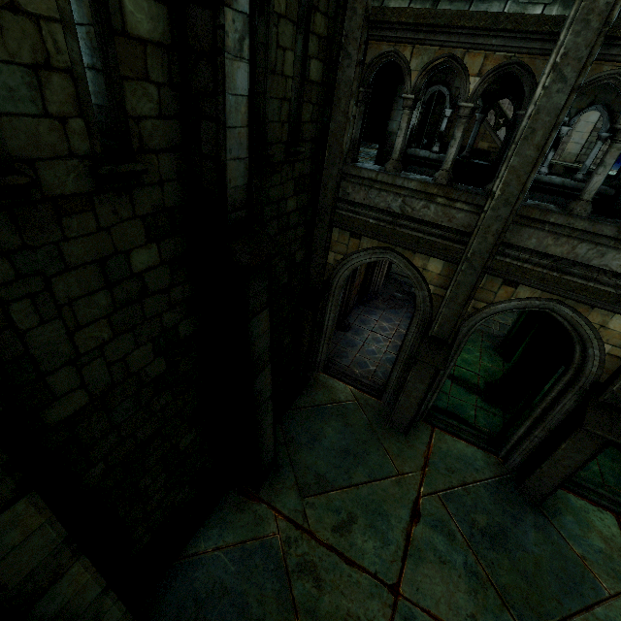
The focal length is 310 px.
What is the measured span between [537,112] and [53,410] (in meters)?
7.16

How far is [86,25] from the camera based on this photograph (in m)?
2.42

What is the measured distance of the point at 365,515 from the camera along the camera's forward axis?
21.3 ft

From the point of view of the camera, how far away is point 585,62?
407 cm

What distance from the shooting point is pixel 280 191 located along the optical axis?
546 centimetres

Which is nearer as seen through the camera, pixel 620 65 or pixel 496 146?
pixel 620 65

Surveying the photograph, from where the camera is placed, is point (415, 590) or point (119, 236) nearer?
point (119, 236)

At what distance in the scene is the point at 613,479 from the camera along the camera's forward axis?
813 centimetres

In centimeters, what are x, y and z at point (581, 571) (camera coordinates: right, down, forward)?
(540, 519, 619)

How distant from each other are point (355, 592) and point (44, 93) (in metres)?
7.76

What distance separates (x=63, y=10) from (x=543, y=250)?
674 centimetres

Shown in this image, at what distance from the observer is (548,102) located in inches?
174

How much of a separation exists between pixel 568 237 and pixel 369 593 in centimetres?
701

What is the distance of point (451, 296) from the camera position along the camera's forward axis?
6.30m

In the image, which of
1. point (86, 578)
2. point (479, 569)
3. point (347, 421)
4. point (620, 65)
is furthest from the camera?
point (347, 421)

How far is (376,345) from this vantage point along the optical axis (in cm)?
1147

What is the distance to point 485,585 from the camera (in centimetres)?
578

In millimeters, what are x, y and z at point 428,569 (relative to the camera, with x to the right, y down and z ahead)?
(2231, 4893, 5875)

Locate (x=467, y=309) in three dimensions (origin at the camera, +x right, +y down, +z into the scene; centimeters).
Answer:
(315, -3, 625)

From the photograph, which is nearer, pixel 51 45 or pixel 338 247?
pixel 51 45

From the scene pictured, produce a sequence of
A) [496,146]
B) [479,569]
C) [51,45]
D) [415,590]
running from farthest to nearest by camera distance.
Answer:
[496,146] → [479,569] → [415,590] → [51,45]

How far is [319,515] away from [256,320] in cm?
453

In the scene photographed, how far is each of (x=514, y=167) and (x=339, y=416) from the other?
6713 mm
